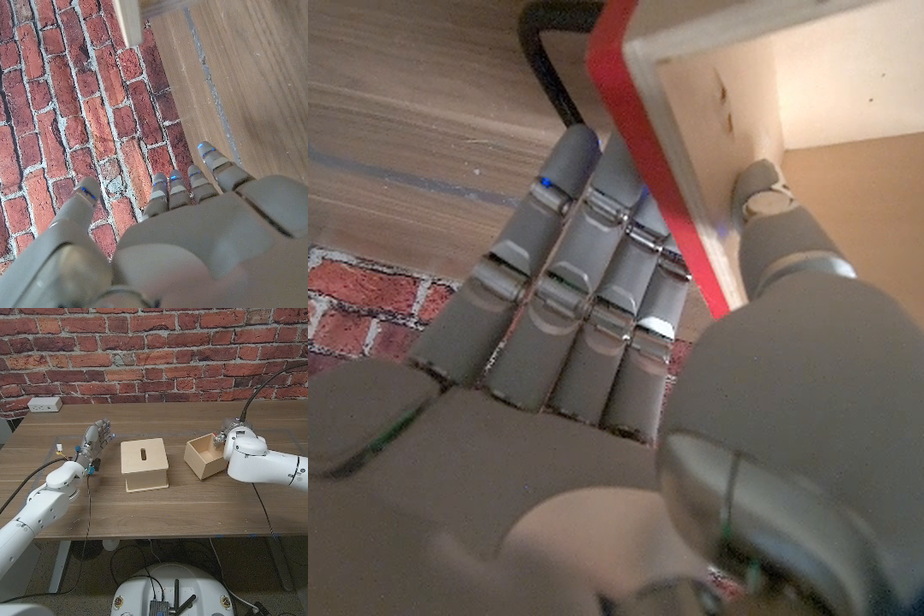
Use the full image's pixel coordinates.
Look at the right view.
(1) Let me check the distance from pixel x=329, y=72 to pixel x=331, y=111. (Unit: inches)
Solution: I'd say 1.9 inches.
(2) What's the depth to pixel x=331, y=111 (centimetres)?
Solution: Roughly 29.9 centimetres.
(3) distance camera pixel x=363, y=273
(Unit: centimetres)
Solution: It's roughly 61.2 centimetres from the lens.
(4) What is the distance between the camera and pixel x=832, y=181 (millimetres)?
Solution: It's 165 millimetres away.
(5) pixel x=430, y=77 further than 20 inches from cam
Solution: nope
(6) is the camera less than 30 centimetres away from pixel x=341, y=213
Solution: nope
